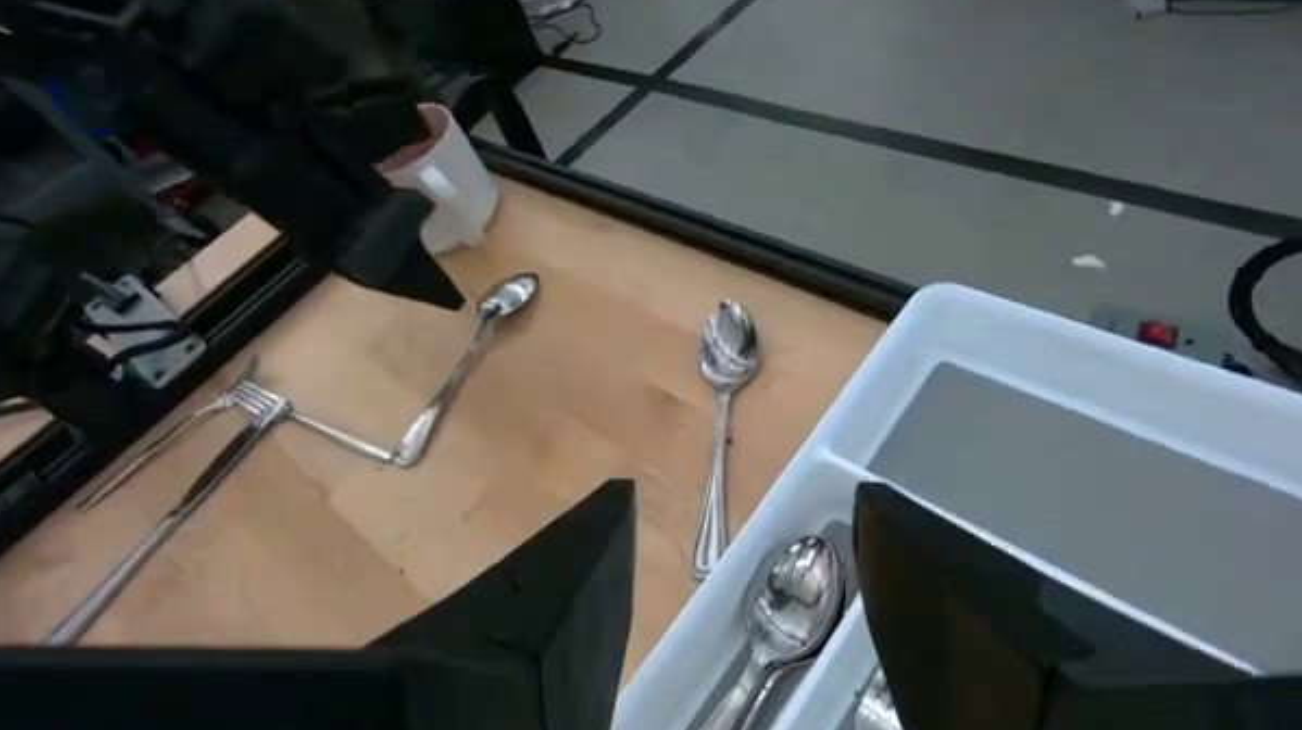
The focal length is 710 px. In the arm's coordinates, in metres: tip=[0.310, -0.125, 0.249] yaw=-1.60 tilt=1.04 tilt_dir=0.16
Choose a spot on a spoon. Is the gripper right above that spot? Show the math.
Spoon: pixel (777, 609)
Going straight down, the gripper lands: below the picture
Gap right in the picture: about -0.037 m
Gap up in the picture: about 0.065 m
Picture right, in the arm's axes = (cos(yaw), sin(yaw)) = (cos(-1.60), sin(-1.60)) = (-0.029, -1.000)
Picture up, in the arm's axes = (-sin(yaw), cos(yaw)) = (1.000, -0.029)
Move = gap right * picture right + gap up * picture up = -0.037 * (-0.029, -1.000) + 0.065 * (1.000, -0.029) = (0.066, 0.035) m
Target = tip + move = (0.310, -0.125) + (0.066, 0.035) = (0.376, -0.090) m
Length of the move = sqrt(0.066^2 + 0.035^2) = 0.075 m
Lined up (within 0.02 m)? 0.075 >= 0.02, so no
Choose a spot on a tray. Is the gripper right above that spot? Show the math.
Tray: pixel (1113, 424)
Going straight down, the gripper lands: below the picture
Gap right in the picture: about 0.142 m
Gap up in the picture: about 0.153 m
Picture right, in the arm's axes = (cos(yaw), sin(yaw)) = (cos(-1.60), sin(-1.60)) = (-0.029, -1.000)
Picture up, in the arm's axes = (-sin(yaw), cos(yaw)) = (1.000, -0.029)
Move = gap right * picture right + gap up * picture up = 0.142 * (-0.029, -1.000) + 0.153 * (1.000, -0.029) = (0.149, -0.146) m
Target = tip + move = (0.310, -0.125) + (0.149, -0.146) = (0.459, -0.271) m
Length of the move = sqrt(0.149^2 + (-0.146)^2) = 0.209 m
Lined up (within 0.02 m)? 0.209 >= 0.02, so no
